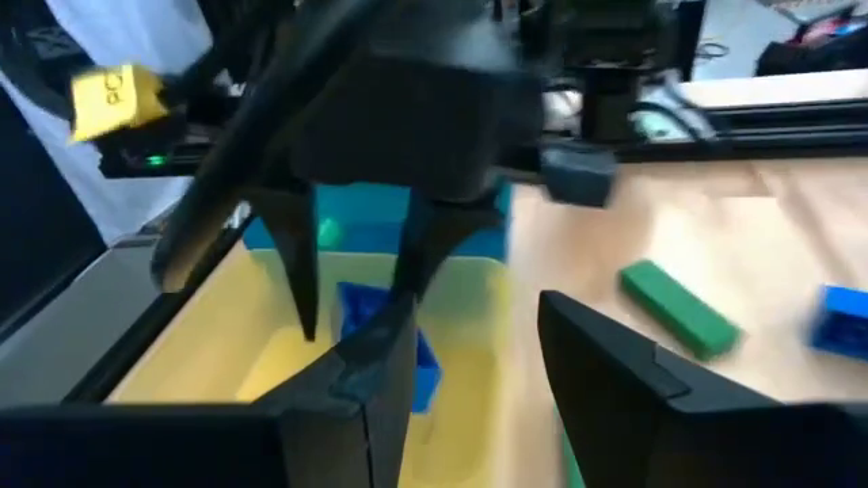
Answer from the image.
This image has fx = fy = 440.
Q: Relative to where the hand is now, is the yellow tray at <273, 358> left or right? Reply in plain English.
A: Should be left.
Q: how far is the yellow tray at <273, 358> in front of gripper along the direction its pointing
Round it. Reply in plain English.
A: About 16 centimetres along the axis.
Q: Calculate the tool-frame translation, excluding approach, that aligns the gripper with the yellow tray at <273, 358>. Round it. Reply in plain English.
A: Move 12 centimetres to the left and 13 centimetres down.
